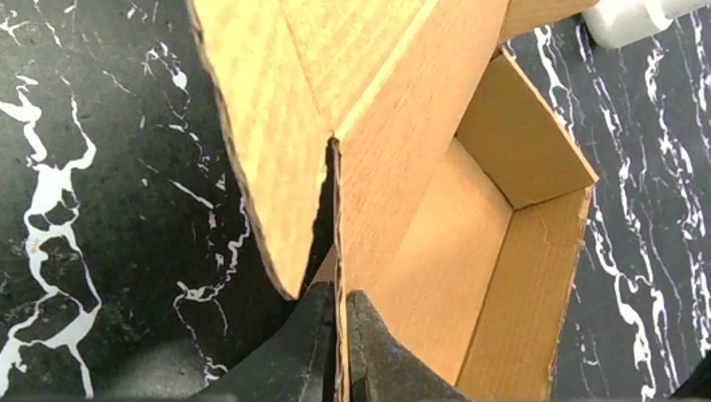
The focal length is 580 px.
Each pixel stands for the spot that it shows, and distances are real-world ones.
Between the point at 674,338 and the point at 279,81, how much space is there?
1.454 ft

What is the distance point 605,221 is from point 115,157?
32.4 cm

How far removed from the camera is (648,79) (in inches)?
19.13

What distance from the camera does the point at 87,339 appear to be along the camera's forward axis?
181mm

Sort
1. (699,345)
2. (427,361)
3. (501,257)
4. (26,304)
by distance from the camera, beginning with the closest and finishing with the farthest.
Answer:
(26,304), (427,361), (501,257), (699,345)

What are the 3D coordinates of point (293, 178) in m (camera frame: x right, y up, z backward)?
(-0.010, 0.004, -0.095)

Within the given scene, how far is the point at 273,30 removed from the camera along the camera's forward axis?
0.270 ft

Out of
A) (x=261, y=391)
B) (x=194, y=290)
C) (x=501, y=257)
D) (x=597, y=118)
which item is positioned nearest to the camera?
(x=261, y=391)

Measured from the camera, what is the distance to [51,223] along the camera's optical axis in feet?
0.598

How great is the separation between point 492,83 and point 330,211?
18.7cm

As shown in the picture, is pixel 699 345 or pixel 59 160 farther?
pixel 699 345

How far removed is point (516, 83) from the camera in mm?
271

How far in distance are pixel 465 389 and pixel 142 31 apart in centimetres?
20.6

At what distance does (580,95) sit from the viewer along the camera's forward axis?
409mm

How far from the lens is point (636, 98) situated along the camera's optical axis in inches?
18.29

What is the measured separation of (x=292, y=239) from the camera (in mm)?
98

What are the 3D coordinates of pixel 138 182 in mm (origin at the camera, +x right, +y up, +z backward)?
(-76, 6, -202)

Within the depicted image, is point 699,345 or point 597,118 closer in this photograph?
point 597,118

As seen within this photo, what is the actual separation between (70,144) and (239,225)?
66 millimetres

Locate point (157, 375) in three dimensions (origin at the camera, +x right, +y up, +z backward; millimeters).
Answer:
(-67, -59, -193)

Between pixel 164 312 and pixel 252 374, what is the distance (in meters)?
0.122

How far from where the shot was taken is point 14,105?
0.599 feet

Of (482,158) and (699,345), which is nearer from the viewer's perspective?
(482,158)
